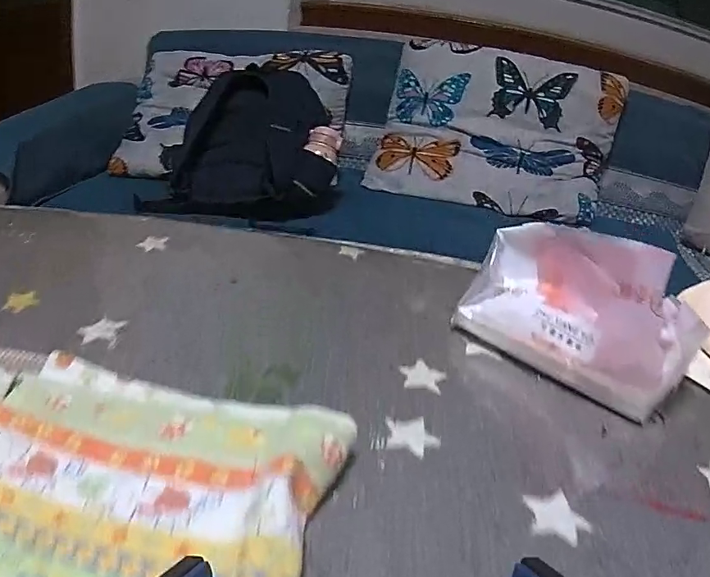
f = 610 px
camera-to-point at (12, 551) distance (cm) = 18
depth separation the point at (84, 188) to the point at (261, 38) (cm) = 26
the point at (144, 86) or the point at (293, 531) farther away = point at (144, 86)
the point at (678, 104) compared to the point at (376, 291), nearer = point at (376, 291)
